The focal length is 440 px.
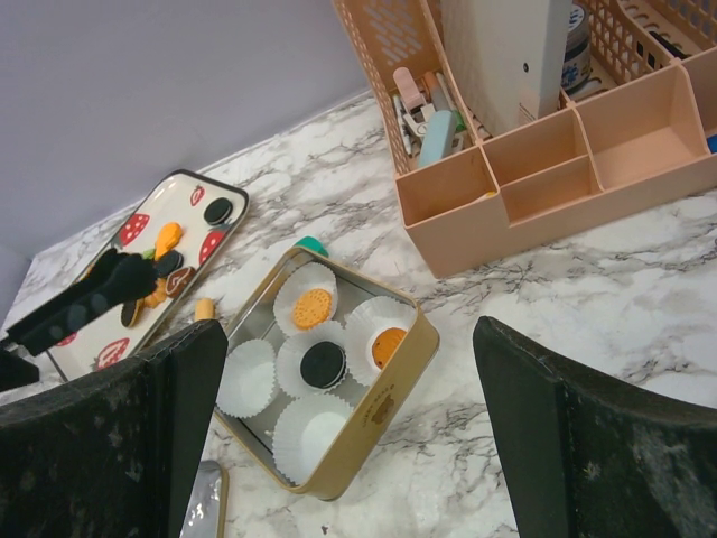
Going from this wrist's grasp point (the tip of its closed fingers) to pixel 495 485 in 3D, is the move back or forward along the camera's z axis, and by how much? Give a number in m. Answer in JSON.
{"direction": "forward", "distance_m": 0.174}

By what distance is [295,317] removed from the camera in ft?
1.54

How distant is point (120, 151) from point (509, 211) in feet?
2.15

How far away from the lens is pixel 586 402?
0.07 meters

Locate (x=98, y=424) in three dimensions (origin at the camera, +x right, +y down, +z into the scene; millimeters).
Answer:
(-49, 28, 80)

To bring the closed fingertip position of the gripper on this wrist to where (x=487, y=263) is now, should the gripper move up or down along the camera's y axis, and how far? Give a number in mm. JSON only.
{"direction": "up", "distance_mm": 28}

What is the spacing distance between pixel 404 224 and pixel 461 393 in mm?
151

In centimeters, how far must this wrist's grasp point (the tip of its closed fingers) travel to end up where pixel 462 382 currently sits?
25.5

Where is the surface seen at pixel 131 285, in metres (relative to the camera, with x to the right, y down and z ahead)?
(-0.211, 0.012, 0.400)

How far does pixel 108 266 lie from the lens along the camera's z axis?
0.40 meters

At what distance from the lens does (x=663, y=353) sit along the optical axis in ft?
1.05

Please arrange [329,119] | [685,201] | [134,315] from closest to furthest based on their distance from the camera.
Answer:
[685,201], [134,315], [329,119]

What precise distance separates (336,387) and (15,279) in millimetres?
829

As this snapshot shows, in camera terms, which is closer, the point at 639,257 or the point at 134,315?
the point at 639,257

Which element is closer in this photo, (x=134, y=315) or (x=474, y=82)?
(x=474, y=82)

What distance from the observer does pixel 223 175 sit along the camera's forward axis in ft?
2.39

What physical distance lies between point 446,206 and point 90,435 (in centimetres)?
39.6

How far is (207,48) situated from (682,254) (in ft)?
2.03

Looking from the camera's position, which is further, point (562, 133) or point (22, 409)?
point (562, 133)

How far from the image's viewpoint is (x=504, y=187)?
1.241ft

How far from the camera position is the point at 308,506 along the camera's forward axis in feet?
1.23

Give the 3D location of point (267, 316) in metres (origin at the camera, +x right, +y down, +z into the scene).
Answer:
(-0.103, 0.048, 0.479)

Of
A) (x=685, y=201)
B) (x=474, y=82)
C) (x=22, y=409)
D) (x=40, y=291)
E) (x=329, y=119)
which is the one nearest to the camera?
(x=22, y=409)

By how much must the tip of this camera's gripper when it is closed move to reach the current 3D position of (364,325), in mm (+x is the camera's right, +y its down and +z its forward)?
(8, 32, 280)

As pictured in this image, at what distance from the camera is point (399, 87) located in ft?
1.86

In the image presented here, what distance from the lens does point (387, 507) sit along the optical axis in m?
0.35

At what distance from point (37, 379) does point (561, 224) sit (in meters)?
0.46
